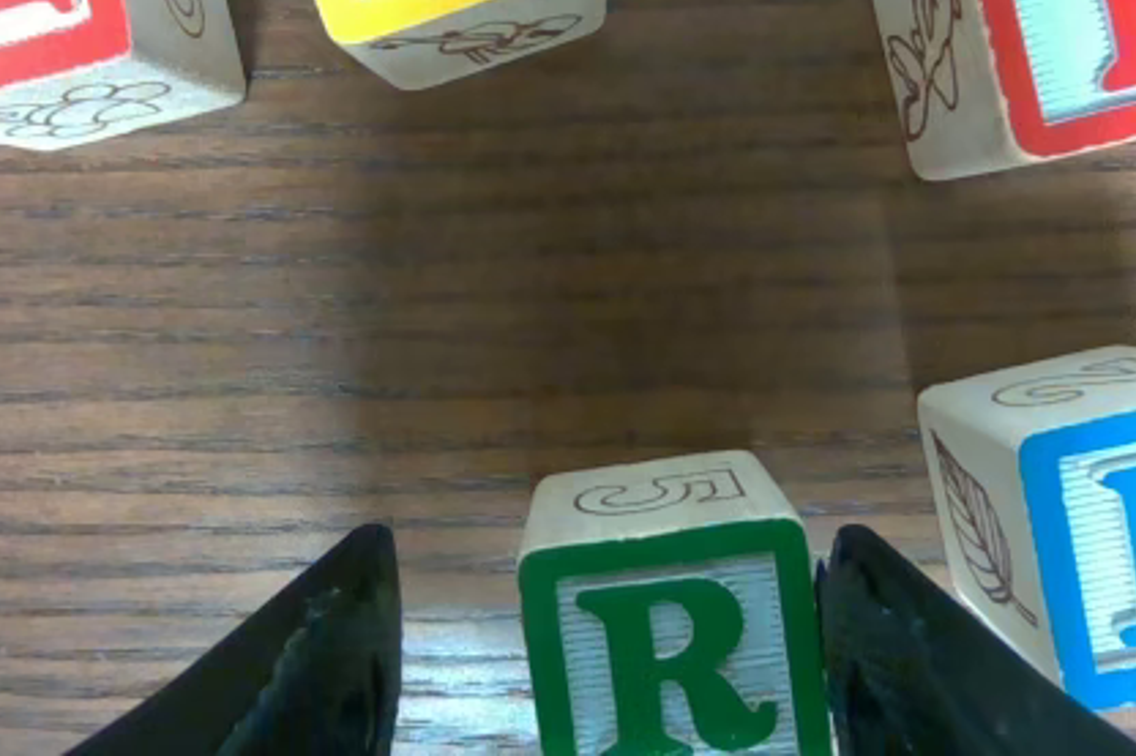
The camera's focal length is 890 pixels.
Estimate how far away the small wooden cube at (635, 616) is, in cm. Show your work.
True span ≈ 2.9 cm
Endpoints: (524, 629), (812, 598)
Span in the image = sqrt((812 - 524)^2 + (629 - 598)^2) = 290 px
Distance = focal length * true span / span in the image = 890 * 2.9 / 290 = 8.9 cm
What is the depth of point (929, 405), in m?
0.12
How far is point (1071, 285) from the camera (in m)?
0.12
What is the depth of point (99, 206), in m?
0.12
